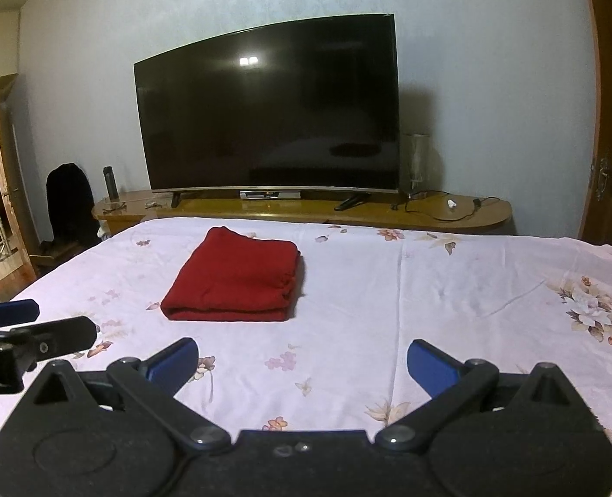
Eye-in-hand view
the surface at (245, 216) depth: 121.7 centimeters
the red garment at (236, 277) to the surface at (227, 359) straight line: 19.9 centimeters
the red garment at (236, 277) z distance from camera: 56.5 centimeters
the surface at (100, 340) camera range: 41.4 centimeters
